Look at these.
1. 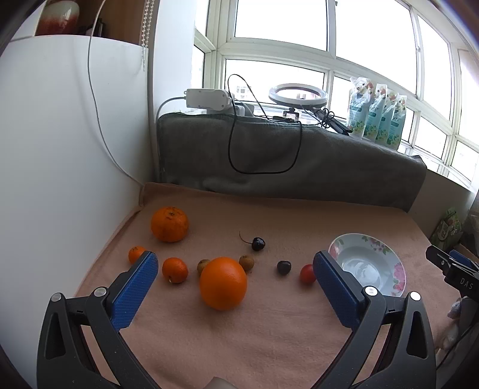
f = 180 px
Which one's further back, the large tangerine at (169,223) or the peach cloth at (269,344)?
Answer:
The large tangerine.
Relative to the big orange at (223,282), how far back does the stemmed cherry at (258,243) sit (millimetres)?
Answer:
113 mm.
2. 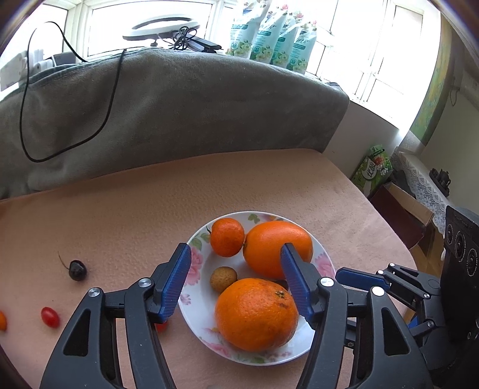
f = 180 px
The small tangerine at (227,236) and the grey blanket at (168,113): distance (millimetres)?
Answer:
180 mm.
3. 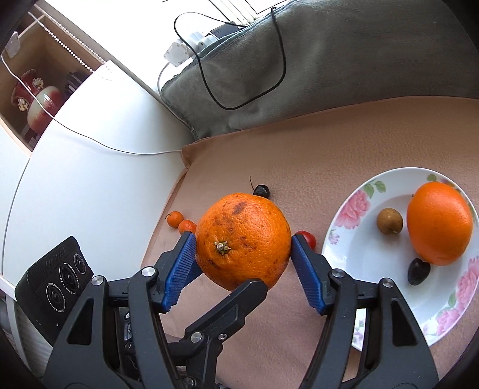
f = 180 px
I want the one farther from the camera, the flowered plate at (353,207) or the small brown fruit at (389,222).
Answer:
The flowered plate.
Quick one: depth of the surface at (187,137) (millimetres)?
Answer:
500 mm.
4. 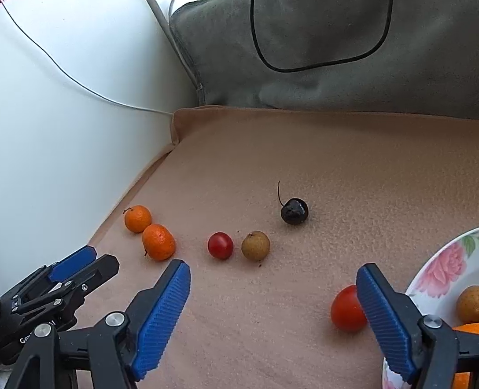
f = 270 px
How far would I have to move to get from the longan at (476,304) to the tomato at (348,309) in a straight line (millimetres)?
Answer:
86 mm.
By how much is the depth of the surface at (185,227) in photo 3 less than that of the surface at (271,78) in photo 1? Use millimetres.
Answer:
650 mm.
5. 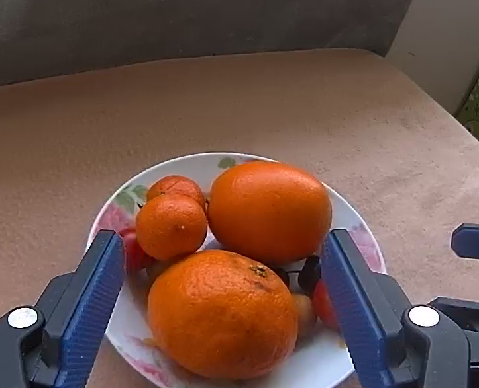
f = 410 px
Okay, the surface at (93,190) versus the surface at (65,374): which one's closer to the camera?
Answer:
The surface at (65,374).
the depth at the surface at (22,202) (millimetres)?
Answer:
258 mm.
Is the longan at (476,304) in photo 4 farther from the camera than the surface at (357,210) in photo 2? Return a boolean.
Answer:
False
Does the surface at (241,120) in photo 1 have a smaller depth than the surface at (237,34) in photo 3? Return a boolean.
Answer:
False
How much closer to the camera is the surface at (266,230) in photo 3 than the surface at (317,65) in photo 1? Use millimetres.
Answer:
716 mm.
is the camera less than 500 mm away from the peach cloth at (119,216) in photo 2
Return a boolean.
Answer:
True
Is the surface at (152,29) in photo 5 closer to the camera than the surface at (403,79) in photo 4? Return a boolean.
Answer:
False
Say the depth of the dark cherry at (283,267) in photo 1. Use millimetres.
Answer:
280 mm.
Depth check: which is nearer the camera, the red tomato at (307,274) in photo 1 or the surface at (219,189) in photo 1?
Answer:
The red tomato at (307,274) in photo 1.
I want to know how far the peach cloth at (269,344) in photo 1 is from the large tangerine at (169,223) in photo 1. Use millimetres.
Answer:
252 mm.
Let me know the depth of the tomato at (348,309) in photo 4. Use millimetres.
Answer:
154 mm.
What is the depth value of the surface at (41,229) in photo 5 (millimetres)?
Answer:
251 mm.
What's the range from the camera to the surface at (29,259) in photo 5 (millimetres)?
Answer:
234 mm.
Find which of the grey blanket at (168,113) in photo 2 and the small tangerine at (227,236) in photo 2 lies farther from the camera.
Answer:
The grey blanket.
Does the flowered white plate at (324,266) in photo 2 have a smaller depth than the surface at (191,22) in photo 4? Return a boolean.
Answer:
True
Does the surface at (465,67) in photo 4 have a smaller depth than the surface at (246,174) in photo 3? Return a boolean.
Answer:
True
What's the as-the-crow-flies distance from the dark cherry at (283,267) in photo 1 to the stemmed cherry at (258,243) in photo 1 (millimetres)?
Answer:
67 mm.
